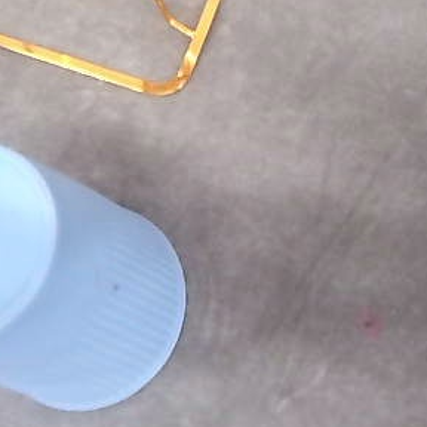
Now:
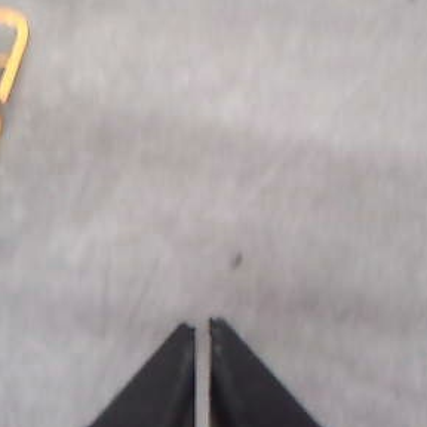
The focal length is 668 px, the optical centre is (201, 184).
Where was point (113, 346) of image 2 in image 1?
[329, 235]
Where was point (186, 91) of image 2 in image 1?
out of view
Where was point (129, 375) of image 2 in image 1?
[344, 270]
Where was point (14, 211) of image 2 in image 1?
[235, 75]
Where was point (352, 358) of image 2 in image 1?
out of view
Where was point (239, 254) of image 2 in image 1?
out of view
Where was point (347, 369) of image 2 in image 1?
out of view
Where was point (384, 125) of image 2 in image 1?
out of view
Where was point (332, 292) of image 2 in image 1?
out of view
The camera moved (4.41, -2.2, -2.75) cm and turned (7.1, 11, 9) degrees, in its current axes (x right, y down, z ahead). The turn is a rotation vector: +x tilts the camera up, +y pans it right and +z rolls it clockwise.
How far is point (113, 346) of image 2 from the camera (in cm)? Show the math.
In image 1: (329, 235)
Lens distortion: small
With the camera's turn undone = (329, 235) rotated by (-7.1, -11, -9) degrees = (213, 307)
Disparity in x = 213 - 113 = 100 px
Pixels from centre = 213 - 201 = 12 px
Depth = (focal length * move right - pixels from centre * move ahead) / disparity = (668 * 4.41 - 12 * (-2.75)) / 100 = (2945.88 - (-33)) / 100 = 2978.88 / 100 = 29.8 cm
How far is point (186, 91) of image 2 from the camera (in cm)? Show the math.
In image 1: out of view, so can't triangulate
Estimated depth ~ 35.4 cm
